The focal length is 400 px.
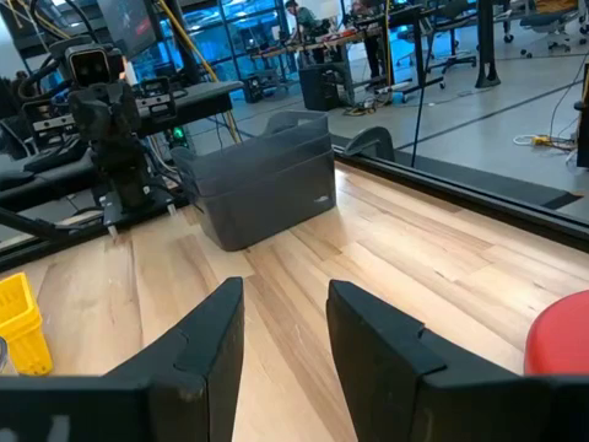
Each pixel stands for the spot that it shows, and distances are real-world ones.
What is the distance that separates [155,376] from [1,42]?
532.8 centimetres

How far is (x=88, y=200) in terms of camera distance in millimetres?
941

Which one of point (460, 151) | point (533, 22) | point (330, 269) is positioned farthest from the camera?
point (533, 22)

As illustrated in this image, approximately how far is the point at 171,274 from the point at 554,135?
299.6cm

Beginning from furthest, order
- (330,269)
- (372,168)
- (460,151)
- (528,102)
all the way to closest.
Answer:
(528,102)
(460,151)
(372,168)
(330,269)

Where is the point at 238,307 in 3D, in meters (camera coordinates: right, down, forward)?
(-0.013, 0.019, 0.087)

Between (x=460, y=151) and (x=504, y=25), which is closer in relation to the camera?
(x=460, y=151)

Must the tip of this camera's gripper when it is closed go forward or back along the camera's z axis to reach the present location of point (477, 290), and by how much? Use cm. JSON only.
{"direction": "forward", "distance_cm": 24.4}

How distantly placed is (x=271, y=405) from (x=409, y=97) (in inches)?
186.44

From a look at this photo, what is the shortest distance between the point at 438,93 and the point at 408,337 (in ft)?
16.020

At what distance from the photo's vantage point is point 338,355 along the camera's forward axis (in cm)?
9.7

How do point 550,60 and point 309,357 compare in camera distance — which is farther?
point 550,60

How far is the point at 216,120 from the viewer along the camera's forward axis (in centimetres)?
110.4

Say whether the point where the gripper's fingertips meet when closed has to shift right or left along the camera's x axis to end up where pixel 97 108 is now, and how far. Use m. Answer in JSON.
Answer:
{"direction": "left", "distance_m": 0.237}

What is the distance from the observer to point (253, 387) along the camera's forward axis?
300 millimetres

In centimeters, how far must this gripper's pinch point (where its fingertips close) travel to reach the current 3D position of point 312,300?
28.1

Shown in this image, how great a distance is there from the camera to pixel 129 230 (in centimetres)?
66.0

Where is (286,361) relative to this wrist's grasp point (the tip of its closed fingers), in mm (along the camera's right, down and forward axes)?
(-6, 93, 208)

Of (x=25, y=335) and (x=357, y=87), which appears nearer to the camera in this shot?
(x=25, y=335)

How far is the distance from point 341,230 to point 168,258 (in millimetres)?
235

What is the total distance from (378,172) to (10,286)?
518 mm

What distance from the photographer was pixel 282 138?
1.592 feet

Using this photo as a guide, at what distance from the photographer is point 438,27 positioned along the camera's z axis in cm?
457.8

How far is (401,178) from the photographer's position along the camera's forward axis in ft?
1.926

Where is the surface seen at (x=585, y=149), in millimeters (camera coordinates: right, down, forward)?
(1471, -365, 2170)

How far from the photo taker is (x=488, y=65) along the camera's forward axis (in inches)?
169.94

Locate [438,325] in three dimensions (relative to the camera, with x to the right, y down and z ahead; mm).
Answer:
(112, 83, 324)
